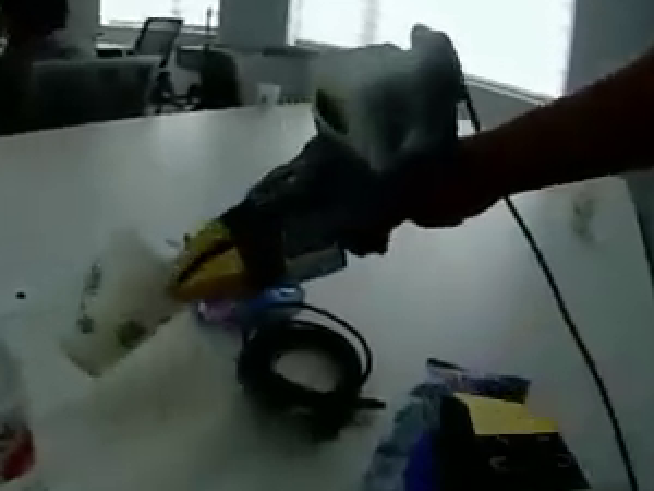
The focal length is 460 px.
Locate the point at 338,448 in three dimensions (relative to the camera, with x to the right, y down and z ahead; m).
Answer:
(0.016, 0.149, 0.322)

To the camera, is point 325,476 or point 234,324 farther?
point 234,324

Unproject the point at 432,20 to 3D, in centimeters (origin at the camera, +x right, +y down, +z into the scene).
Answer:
(68.5, -126.0, 244.4)

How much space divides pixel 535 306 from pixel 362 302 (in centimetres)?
23.4

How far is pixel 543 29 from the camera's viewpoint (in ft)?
6.790

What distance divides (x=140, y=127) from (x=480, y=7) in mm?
2100

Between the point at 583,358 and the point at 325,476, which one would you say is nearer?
the point at 325,476

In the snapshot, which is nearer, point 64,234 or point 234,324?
point 234,324

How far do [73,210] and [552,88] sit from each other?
7.736 ft

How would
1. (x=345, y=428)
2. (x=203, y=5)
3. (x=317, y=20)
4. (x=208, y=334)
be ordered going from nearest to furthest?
1. (x=345, y=428)
2. (x=208, y=334)
3. (x=317, y=20)
4. (x=203, y=5)

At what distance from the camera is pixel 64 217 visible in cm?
54.3

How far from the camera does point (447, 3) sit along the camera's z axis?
7.710 feet

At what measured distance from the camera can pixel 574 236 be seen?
774 millimetres

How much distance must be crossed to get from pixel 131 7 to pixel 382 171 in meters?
4.699

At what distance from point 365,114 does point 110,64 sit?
45.50 inches

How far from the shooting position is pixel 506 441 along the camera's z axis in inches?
3.47

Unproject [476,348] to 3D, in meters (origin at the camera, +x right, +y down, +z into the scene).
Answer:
(0.158, 0.106, 0.454)

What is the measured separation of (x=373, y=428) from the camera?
34.4 centimetres

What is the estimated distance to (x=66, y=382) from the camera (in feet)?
1.020

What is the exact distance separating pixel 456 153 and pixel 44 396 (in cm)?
33.3

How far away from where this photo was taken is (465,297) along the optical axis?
0.541 metres

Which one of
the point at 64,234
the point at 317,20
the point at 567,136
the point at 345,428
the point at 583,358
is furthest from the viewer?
the point at 317,20

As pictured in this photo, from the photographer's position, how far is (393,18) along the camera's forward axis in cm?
258.2
